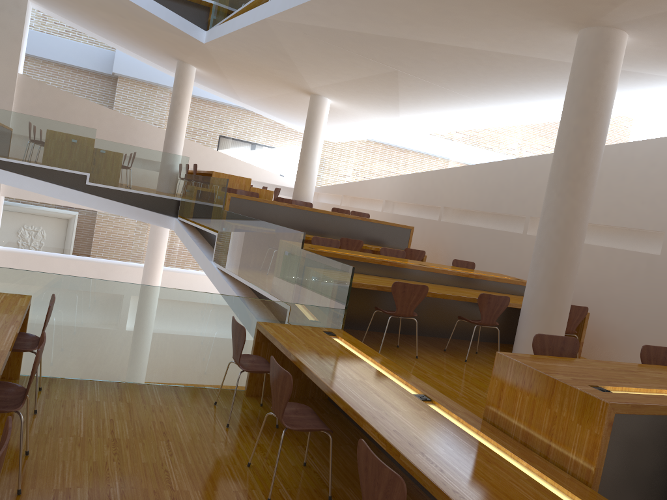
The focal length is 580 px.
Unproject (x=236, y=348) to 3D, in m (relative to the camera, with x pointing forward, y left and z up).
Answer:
(4.07, 0.68, -0.69)

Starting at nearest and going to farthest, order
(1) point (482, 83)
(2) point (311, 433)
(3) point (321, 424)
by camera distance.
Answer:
(3) point (321, 424) < (2) point (311, 433) < (1) point (482, 83)

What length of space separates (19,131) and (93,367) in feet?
22.0

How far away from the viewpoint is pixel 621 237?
7091 millimetres

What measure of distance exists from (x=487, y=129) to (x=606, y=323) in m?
4.06

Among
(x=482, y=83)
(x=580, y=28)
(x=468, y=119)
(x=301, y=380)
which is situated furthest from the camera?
(x=468, y=119)

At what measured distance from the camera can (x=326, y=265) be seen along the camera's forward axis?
17.6 ft

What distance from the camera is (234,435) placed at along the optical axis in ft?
12.6

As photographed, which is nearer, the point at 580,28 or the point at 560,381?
the point at 560,381

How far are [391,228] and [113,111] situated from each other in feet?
27.4

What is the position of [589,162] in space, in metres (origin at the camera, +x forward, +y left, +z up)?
(5.22, -2.31, 0.79)

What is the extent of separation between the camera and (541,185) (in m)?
8.14

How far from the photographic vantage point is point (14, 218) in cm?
1373

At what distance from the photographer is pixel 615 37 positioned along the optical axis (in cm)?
514

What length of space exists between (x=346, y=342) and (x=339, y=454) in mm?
917

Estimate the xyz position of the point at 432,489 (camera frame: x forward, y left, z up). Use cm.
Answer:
(227, -39, -94)

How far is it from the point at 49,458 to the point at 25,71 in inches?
507

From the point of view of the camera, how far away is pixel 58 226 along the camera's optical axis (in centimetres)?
1412

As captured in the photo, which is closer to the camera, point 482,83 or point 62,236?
point 482,83

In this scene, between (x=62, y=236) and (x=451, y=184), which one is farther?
(x=62, y=236)

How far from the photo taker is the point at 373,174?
1321cm

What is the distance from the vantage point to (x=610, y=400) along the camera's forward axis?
2539mm

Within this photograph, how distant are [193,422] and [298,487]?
996mm
